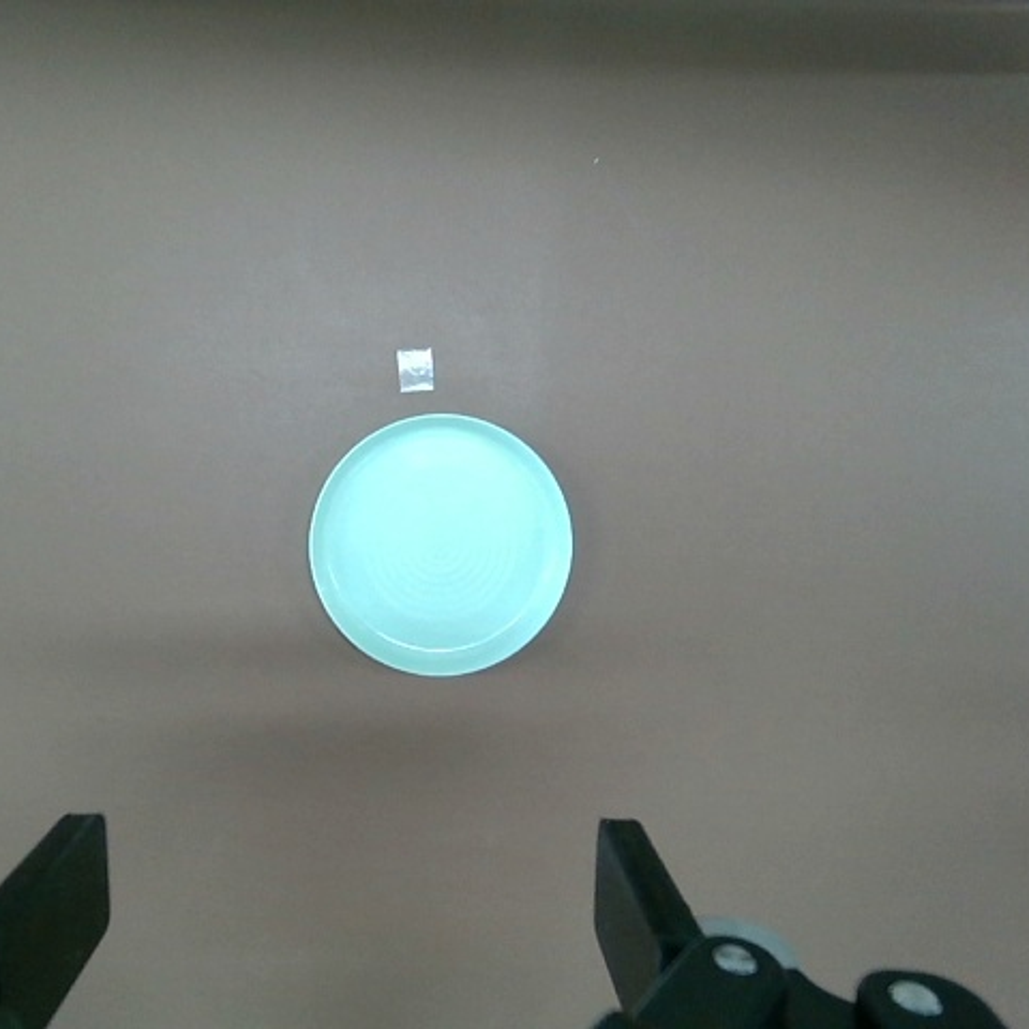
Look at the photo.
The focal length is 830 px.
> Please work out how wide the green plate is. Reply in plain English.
Measured across, the green plate comes to 18.6 cm.
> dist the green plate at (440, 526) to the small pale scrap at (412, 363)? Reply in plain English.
The 3D distance between the green plate at (440, 526) and the small pale scrap at (412, 363) comes to 11.7 cm.
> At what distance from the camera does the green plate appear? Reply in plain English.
The distance between the lens and the green plate is 59.6 cm.
